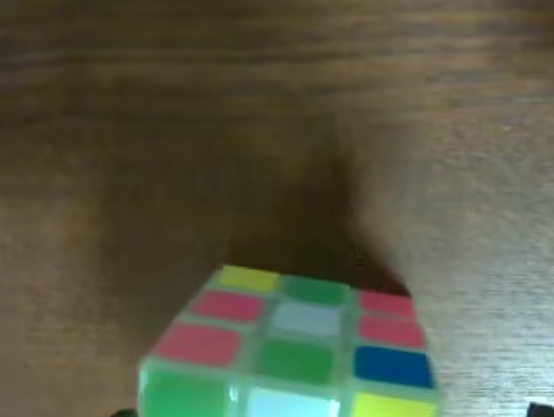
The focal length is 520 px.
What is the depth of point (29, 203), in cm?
14.4
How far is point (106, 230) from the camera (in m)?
0.145
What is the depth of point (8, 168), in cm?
14.1
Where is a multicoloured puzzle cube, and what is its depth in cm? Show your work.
Location: (287, 386)
Opposite edges: (140, 401), (437, 401)
Apparent size = 437 − 140 = 297 px
Physical size ≈ 5.7 cm
Depth = focal length × physical size / apparent size = 520 × 5.7 / 297 = 10.0 cm
